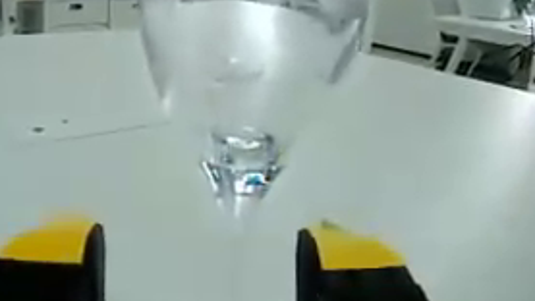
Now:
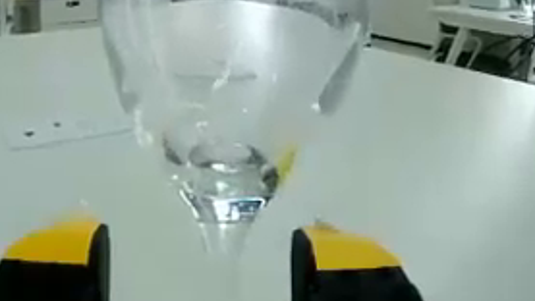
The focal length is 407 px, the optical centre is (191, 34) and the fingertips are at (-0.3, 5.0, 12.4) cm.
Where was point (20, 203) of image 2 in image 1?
[26, 196]
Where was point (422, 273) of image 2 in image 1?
[422, 267]
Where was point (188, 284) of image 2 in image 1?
[194, 271]
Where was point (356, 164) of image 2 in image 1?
[357, 164]
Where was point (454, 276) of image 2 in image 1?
[454, 271]
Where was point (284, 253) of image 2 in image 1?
[290, 250]
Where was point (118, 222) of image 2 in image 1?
[115, 218]
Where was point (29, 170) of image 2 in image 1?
[33, 167]
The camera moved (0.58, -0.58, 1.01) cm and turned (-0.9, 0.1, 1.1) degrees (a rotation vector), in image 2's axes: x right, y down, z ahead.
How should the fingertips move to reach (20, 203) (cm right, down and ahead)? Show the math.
Same point in image 1: (26, 196)
Lens distortion: too large to triangulate
Depth by eye ~ 26.0 cm
Right of the camera ~ -12.5 cm
Down from the camera ~ 12.3 cm
From the fingertips = (right, down, depth) - fingertips = (-12.5, 12.3, 26.0) - (-0.3, 5.0, 12.4) = (-12.2, 7.3, 13.6) cm
Between the fingers? no
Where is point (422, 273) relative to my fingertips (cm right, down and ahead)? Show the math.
Same point in image 1: (422, 267)
Lens distortion: too large to triangulate
Depth by eye ~ 18.2 cm
Right of the camera ~ 13.7 cm
Down from the camera ~ 14.1 cm
From the fingertips = (right, down, depth) - fingertips = (13.7, 14.1, 18.2) - (-0.3, 5.0, 12.4) = (14.0, 9.1, 5.8) cm
Between the fingers? no
